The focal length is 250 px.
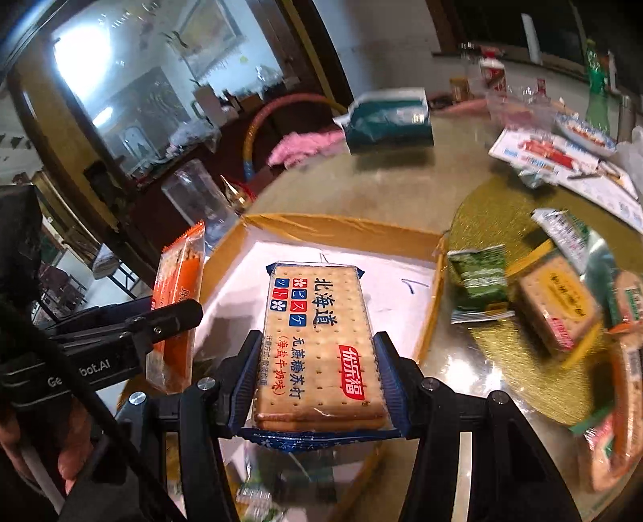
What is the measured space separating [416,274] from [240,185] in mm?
393

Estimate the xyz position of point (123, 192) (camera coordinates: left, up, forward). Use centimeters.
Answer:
(90.0, 36.6, 83.3)

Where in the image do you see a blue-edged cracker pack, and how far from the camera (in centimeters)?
[318, 341], 11.2 centimeters

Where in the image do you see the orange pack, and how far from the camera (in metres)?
(177, 297), 0.141 metres

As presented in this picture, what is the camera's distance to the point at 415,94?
0.960 feet

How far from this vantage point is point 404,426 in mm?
62

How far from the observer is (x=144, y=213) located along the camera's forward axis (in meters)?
0.906

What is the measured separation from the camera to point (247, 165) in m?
1.073

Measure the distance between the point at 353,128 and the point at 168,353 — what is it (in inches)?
15.04

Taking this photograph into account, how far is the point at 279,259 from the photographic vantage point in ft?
0.888

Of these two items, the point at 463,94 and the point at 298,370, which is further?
the point at 463,94

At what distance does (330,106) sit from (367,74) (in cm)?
45.1

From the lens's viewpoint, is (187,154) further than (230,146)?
No

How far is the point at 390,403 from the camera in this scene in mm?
79

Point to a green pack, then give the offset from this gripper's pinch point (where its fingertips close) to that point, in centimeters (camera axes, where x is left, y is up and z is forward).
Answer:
(478, 281), offset (-11.4, 2.9, 2.3)

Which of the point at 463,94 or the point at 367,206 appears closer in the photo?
the point at 367,206

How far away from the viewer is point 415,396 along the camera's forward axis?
7.0 cm

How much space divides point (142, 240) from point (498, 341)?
127.6 cm

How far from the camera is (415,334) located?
0.555ft

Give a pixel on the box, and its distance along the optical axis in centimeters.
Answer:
(341,271), 15.8 centimeters

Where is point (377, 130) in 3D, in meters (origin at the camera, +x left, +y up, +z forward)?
(-0.092, 0.220, 0.333)
